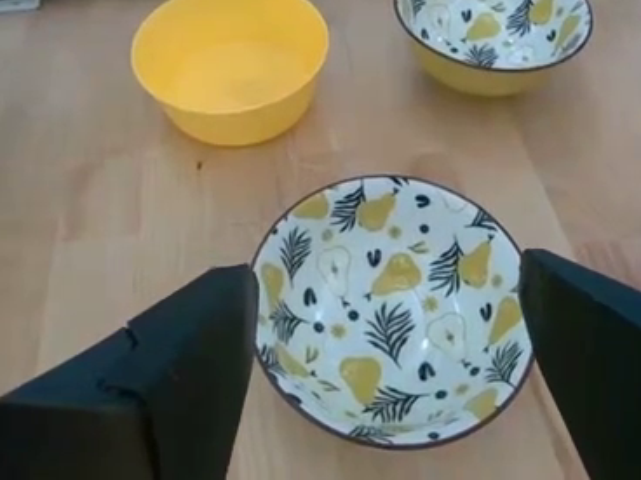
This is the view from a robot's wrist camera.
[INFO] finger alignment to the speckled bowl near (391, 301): right: 1 inch, down: 4 inches
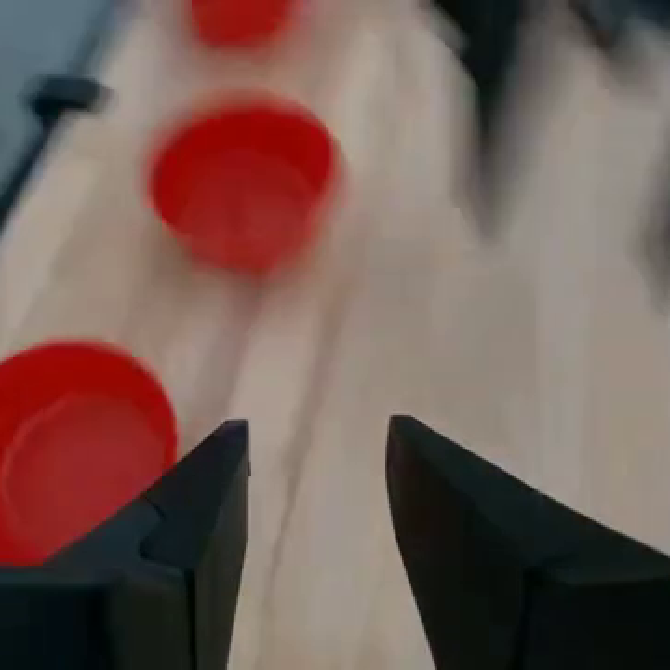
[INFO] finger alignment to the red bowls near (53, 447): left: 5 inches, down: 5 inches
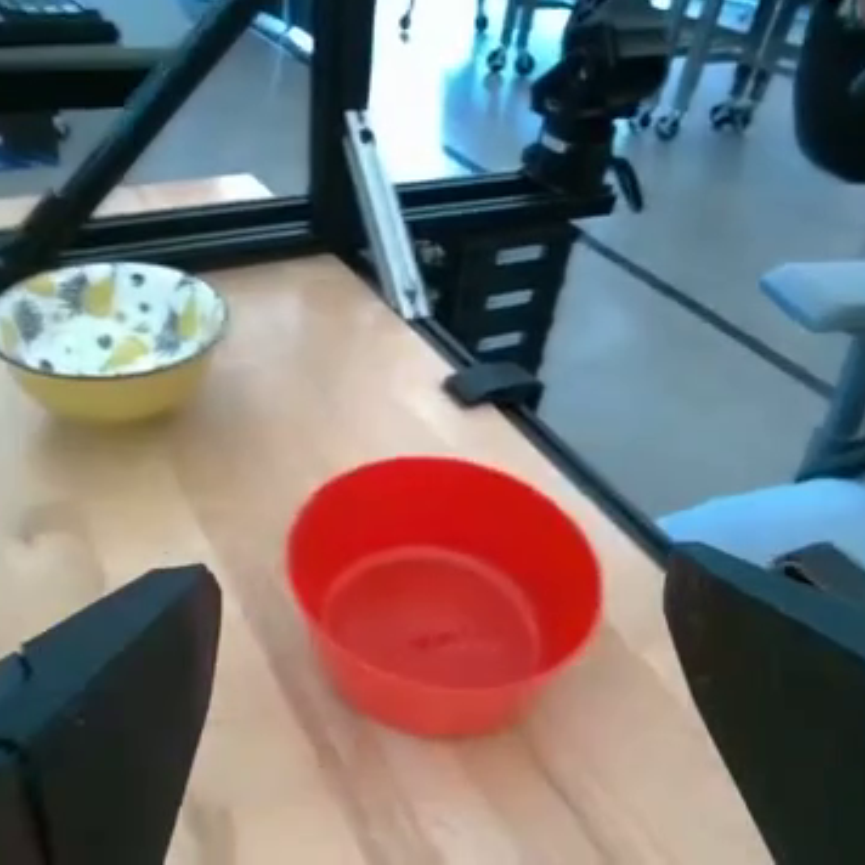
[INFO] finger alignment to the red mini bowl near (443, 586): right: 1 inch, down: 5 inches
